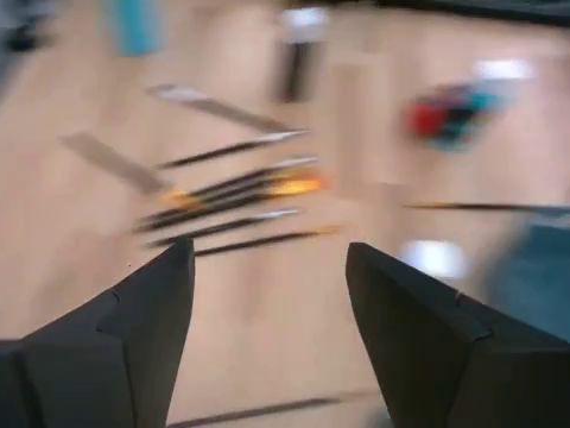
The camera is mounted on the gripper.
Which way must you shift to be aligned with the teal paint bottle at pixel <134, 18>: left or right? left
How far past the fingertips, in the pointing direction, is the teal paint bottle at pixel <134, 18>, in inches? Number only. 15.5
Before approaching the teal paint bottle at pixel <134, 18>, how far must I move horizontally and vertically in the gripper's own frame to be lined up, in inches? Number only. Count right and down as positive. -5.3, -4.5
